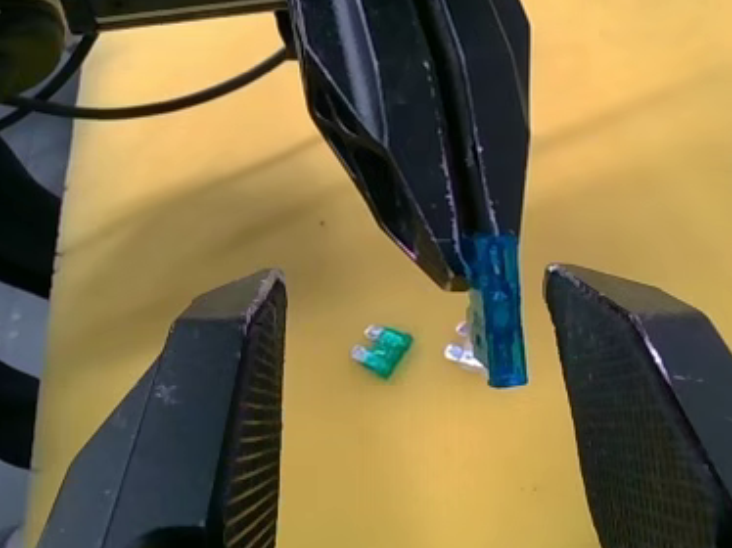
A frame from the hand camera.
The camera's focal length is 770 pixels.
| camera-to-point (599, 447) distance (m) | 0.09 |
| less depth (the fuse at pixel (500, 318) vs point (149, 494)) | point (149, 494) |
| true distance the fuse at pixel (500, 318) to point (599, 447) (m) | 0.02 |
| Euclidean distance point (635, 402) to point (378, 57) (m) | 0.06 |
